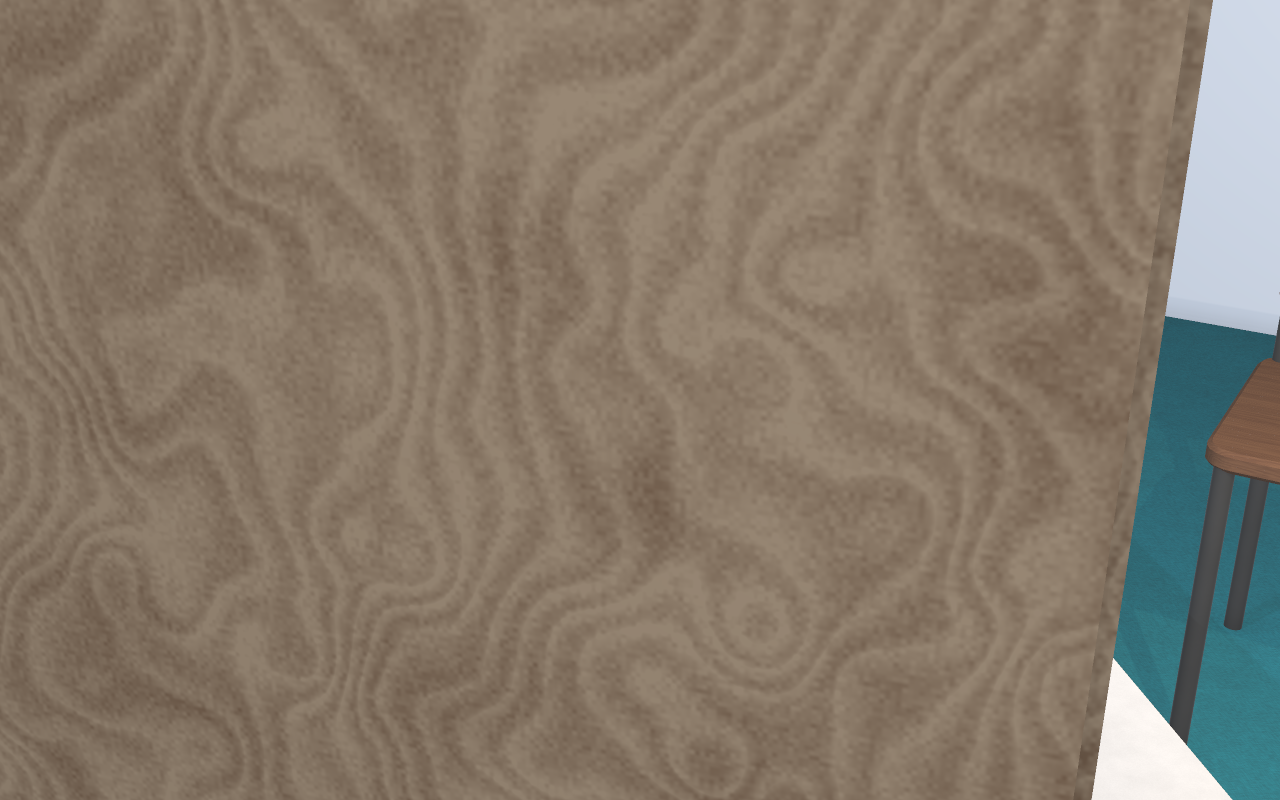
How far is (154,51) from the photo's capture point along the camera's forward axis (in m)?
0.29

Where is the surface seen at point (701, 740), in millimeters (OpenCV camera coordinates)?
(13, 69, 305)

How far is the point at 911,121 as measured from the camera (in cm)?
24.7

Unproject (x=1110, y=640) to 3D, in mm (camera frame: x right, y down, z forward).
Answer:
(86, 44, 275)

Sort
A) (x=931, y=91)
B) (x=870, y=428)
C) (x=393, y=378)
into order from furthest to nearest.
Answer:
1. (x=393, y=378)
2. (x=870, y=428)
3. (x=931, y=91)

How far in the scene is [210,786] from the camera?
35.3 cm

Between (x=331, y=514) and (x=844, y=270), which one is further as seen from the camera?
(x=331, y=514)

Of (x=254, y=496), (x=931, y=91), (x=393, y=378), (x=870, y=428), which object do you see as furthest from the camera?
(x=254, y=496)

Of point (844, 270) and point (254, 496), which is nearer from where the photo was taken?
point (844, 270)

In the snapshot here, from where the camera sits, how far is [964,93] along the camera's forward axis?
0.24 m

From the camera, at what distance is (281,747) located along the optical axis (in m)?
0.34

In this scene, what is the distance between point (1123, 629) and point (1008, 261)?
2.31 metres

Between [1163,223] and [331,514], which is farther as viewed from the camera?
[331,514]

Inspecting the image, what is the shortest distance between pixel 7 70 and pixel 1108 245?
213mm

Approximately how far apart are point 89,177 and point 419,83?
0.08 meters

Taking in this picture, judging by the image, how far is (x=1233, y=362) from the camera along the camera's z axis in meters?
3.54

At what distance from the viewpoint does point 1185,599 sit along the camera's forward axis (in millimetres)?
2499

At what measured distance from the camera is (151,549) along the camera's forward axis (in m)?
0.33

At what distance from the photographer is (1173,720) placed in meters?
2.10

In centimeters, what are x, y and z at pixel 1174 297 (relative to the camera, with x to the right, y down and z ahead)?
(136.2, -26.1, 381.4)

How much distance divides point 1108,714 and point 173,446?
75.8cm

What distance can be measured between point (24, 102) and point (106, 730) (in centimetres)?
15.0

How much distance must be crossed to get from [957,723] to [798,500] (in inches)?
2.11
